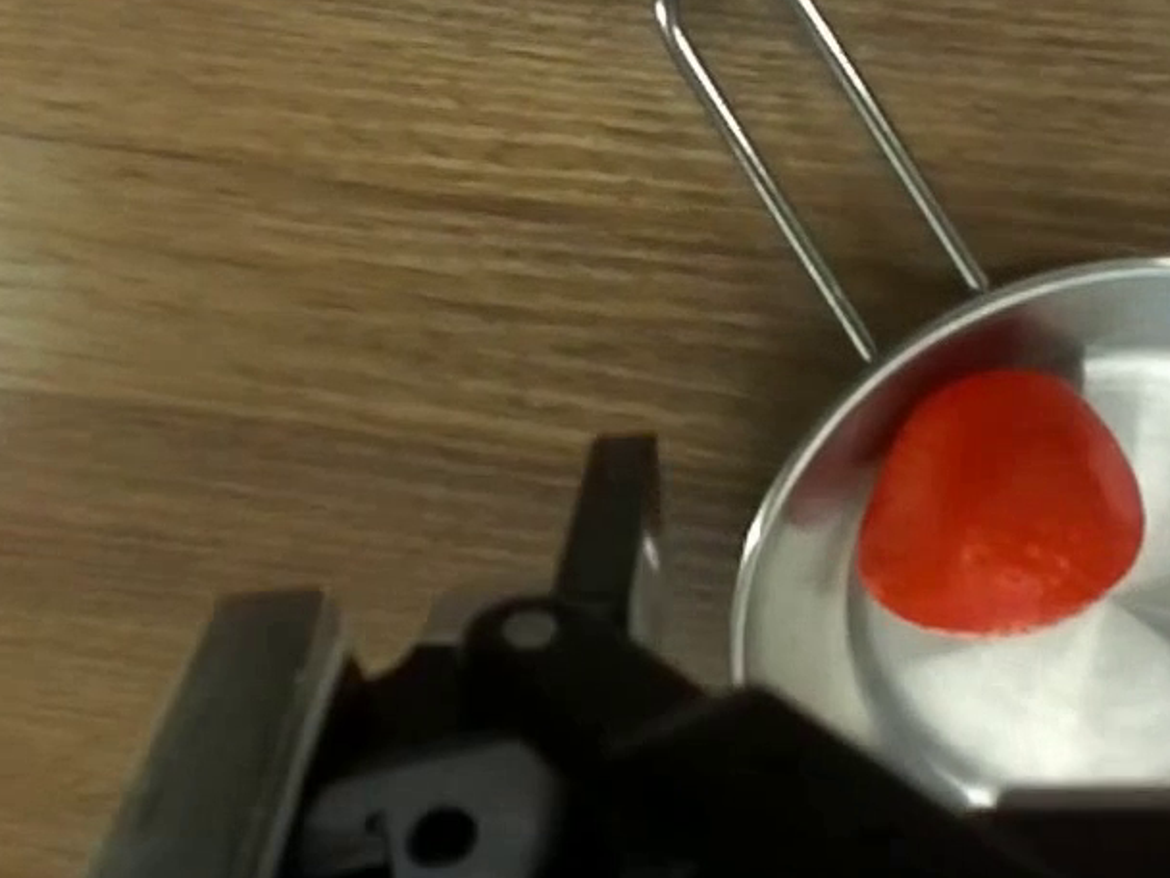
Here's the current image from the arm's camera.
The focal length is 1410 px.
Hey, how wide's the red ball?
(A) 42 mm
(B) 89 mm
Answer: A
Could you estimate how far the red ball is from the camera?
(A) 98 mm
(B) 45 mm
(C) 213 mm
Answer: C
